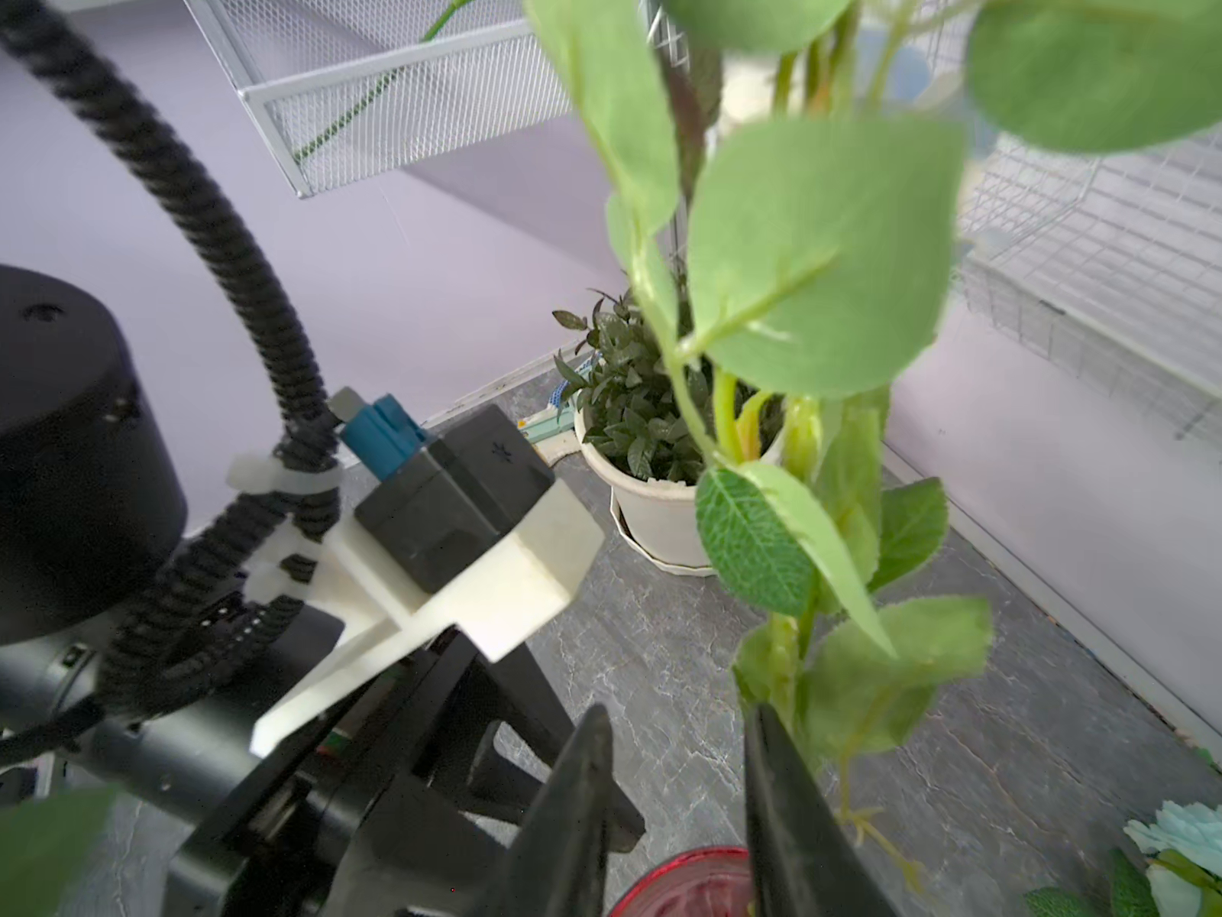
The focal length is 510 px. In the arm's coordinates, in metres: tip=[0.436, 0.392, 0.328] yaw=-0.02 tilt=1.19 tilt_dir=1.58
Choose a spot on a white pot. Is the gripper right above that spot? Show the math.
White pot: at (651, 507)
Spot straight below the gripper: (706, 881)
Offset right in the picture ≈ -0.030 m
Offset up in the picture ≈ 0.191 m
Picture right, in the arm's axes = (cos(yaw), sin(yaw)) = (cos(-0.02), sin(-0.02)) = (1.000, -0.020)
Picture up, in the arm's axes = (-sin(yaw), cos(yaw)) = (0.020, 1.000)
Move = offset right * picture right + offset up * picture up = -0.030 * (1.000, -0.020) + 0.191 * (0.020, 1.000) = (-0.026, 0.192) m
Goal = tip + move = (0.436, 0.392) + (-0.026, 0.192) = (0.410, 0.584) m
Length of the move = sqrt((-0.026)^2 + 0.192^2) = 0.194 m
Lined up (within 0.02 m)? 0.194 >= 0.02, so no
